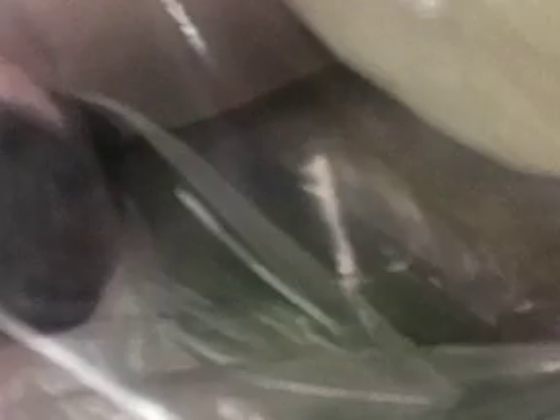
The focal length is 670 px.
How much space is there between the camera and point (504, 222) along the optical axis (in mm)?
152

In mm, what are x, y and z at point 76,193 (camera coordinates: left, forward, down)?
(14, 44, -1)

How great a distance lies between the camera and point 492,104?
15.4 cm

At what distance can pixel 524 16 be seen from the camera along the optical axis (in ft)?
0.50

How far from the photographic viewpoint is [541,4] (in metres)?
0.15

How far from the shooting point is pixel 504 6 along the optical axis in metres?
0.15

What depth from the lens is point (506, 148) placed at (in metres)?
0.15

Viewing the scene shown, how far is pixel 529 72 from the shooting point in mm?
152

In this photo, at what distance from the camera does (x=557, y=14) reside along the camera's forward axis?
5.90 inches

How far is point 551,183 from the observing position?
0.15 metres
